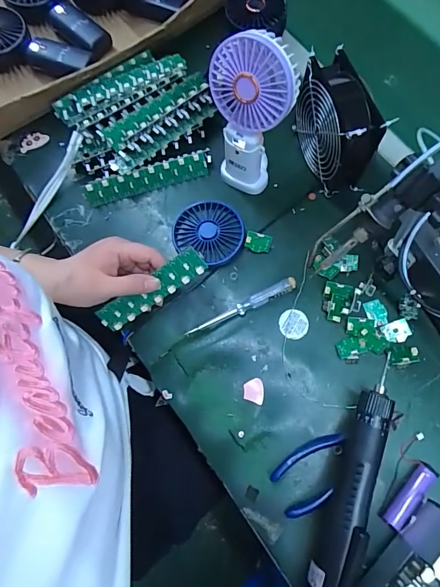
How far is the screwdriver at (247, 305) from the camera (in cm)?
45.2
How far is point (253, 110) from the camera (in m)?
0.401
